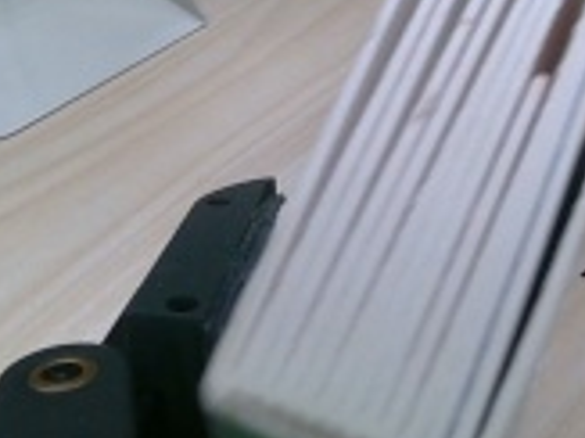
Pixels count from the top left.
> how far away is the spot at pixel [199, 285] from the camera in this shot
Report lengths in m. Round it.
0.08
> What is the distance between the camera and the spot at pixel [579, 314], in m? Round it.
0.20
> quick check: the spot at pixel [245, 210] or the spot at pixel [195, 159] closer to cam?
spot at pixel [245, 210]
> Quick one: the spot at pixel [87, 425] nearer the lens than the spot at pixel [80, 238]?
Yes
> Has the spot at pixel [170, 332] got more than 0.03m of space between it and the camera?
Yes
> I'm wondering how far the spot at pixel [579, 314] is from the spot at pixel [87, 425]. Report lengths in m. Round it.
0.16
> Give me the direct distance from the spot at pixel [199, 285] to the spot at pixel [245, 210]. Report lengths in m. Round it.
0.02
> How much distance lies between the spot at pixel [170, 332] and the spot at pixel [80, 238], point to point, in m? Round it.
0.15
